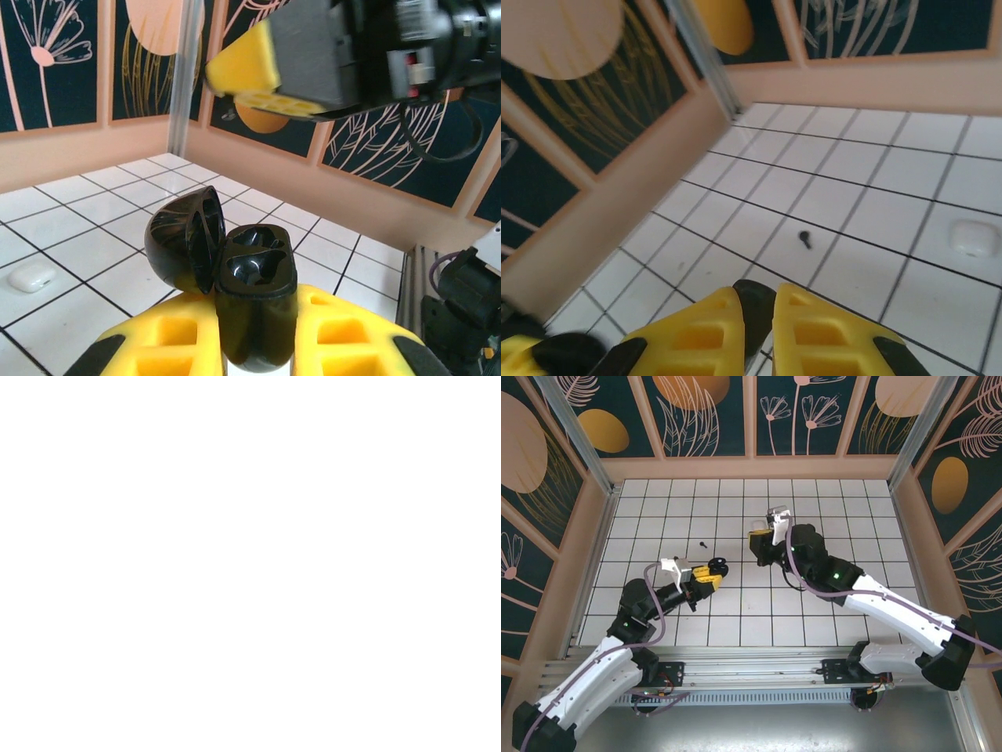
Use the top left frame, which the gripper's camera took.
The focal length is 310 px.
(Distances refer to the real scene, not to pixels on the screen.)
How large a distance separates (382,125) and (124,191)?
595mm

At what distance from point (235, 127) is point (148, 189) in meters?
0.31

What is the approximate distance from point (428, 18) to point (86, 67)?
2.247 ft

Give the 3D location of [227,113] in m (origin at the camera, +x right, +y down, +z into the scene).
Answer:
(-0.061, -0.215, 0.878)

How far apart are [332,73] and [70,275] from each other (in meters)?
0.44

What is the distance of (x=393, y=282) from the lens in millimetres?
576

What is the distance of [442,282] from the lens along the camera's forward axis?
1.356ft

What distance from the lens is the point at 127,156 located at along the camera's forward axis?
83.7 cm

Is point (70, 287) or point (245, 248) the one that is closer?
point (245, 248)

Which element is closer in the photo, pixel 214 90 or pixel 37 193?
pixel 214 90

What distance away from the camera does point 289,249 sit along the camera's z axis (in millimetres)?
85

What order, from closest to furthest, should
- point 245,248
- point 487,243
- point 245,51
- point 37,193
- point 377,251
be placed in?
point 245,248 → point 245,51 → point 487,243 → point 37,193 → point 377,251

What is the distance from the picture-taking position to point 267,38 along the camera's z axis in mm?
145

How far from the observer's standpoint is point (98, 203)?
61.4cm

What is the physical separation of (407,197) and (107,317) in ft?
2.16

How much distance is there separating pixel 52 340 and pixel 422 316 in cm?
52.8

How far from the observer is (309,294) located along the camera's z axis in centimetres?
8.1

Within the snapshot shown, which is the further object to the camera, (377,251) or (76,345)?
(377,251)

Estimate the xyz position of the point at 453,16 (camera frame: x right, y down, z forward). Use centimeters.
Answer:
(11.1, -9.4, 16.7)

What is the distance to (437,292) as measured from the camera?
42.5 cm

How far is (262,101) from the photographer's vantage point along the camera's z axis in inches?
6.79

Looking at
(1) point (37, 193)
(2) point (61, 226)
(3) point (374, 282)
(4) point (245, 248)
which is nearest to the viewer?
(4) point (245, 248)

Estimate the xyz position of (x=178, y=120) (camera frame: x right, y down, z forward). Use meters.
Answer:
(-0.213, -0.211, 0.939)
